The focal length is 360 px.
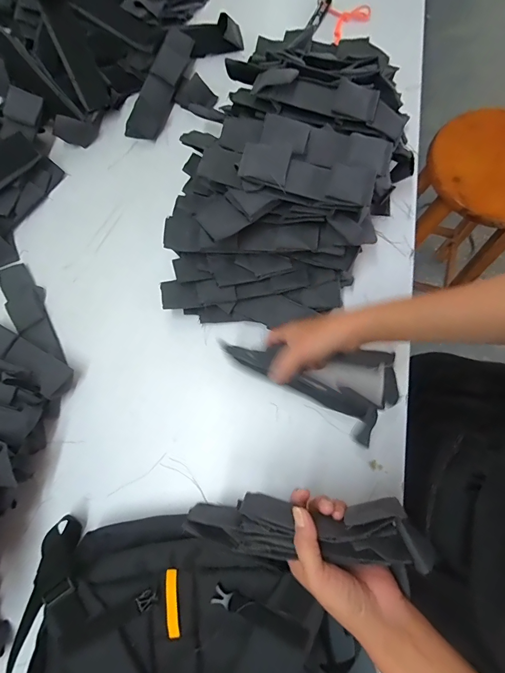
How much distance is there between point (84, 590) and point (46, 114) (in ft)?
2.307

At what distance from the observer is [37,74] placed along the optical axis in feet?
1.943

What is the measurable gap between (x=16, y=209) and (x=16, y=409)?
0.327m

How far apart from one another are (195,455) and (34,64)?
26.40 inches

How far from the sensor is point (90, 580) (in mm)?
378

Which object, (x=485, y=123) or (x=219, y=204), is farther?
(x=485, y=123)

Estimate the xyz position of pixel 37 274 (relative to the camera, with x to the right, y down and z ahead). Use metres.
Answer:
(-0.325, -0.094, 0.552)

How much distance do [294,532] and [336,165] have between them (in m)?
0.381

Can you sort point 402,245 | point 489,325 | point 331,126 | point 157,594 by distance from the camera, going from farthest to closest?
point 402,245 > point 331,126 > point 157,594 > point 489,325

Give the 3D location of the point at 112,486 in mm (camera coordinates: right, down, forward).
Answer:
(-182, 194, 474)

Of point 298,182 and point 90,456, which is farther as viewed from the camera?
point 90,456

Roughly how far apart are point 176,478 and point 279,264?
12.18 inches

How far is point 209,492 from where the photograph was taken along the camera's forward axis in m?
0.468

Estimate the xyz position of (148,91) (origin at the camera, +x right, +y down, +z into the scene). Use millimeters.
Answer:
(-173, -406, 604)

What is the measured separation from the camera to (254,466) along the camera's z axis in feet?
1.590

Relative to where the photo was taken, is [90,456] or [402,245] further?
[402,245]

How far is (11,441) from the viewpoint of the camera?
1.367ft

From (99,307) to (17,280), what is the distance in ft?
0.442

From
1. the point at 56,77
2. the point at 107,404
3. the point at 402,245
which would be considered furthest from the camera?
the point at 56,77

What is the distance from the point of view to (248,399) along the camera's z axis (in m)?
0.504

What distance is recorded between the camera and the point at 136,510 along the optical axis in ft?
1.517

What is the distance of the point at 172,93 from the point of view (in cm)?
63.2

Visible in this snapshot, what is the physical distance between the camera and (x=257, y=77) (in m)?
0.464
